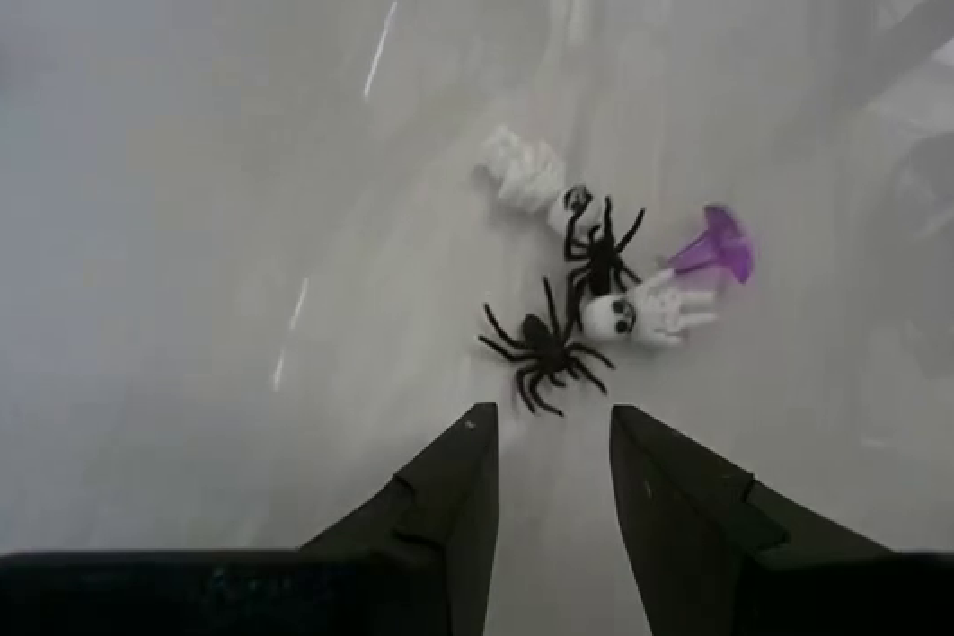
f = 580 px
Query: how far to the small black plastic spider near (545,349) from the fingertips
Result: roughly 3.6 cm
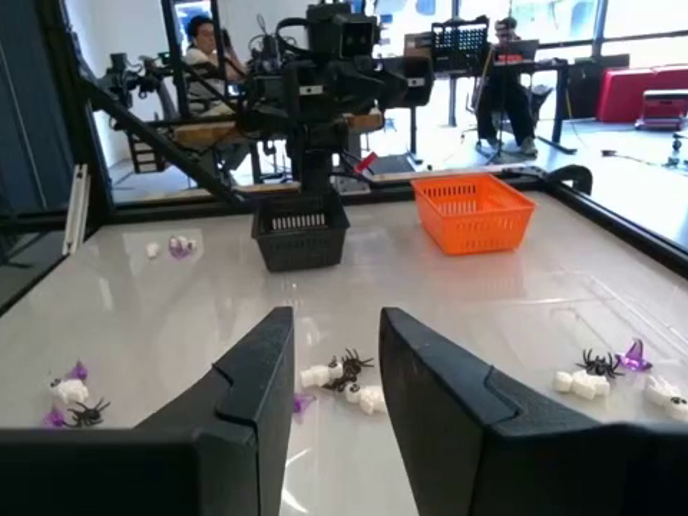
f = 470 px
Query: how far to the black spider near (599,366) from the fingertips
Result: roughly 33.1 cm
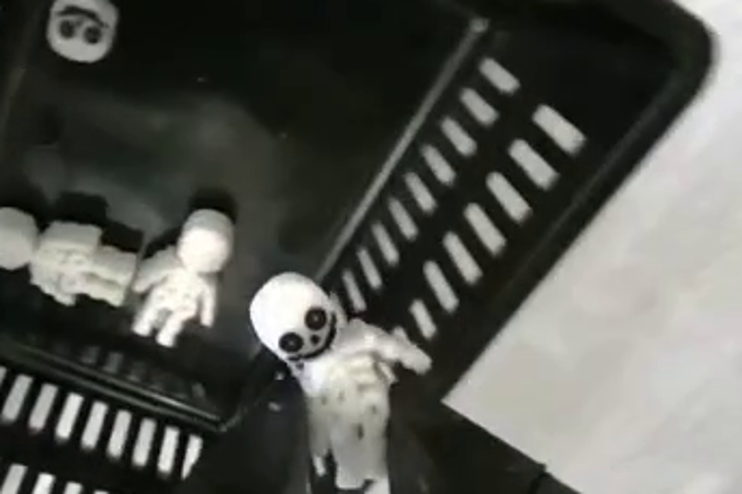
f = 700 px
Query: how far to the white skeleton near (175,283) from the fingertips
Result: roughly 6.6 cm
